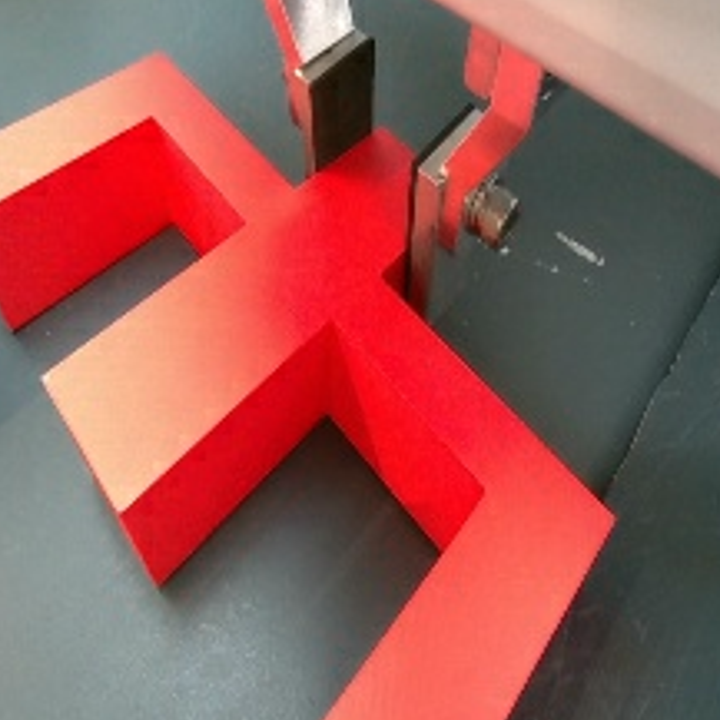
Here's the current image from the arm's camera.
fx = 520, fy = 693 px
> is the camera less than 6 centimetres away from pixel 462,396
No.
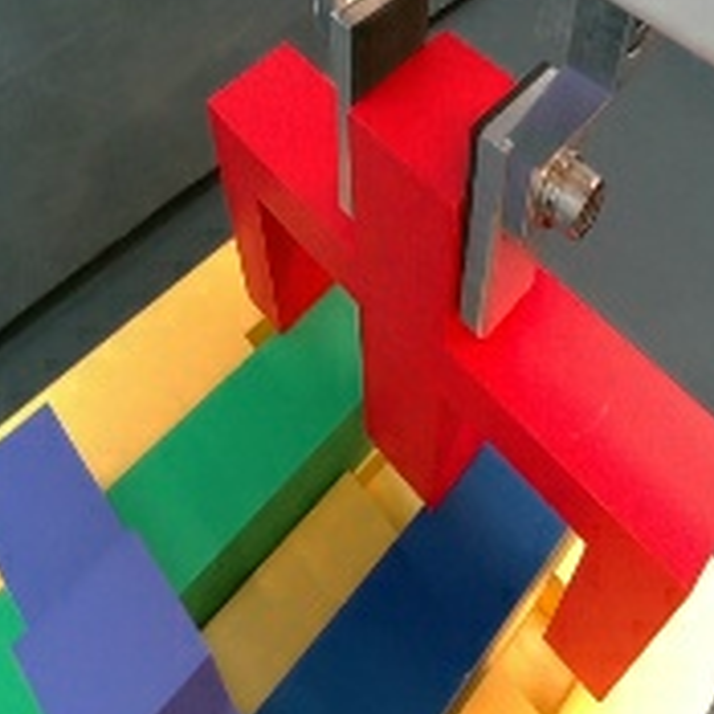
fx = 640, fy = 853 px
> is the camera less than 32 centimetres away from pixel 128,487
Yes.
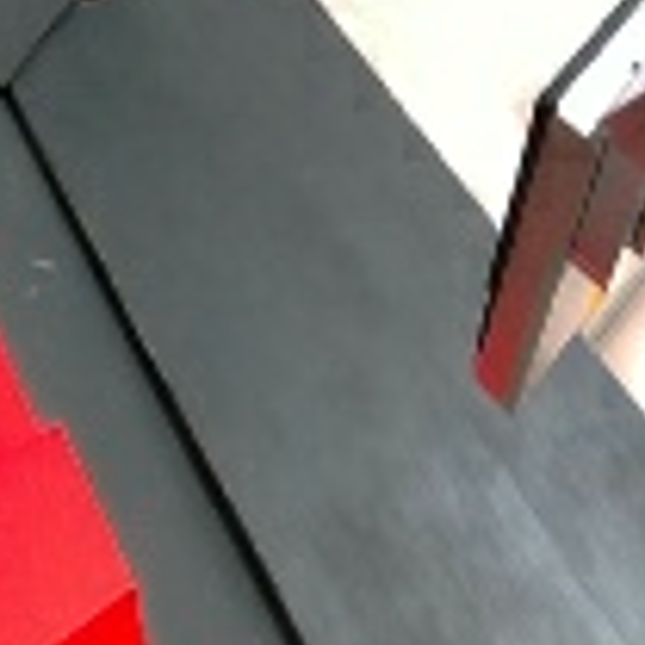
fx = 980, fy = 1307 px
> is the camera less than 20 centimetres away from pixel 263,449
No.
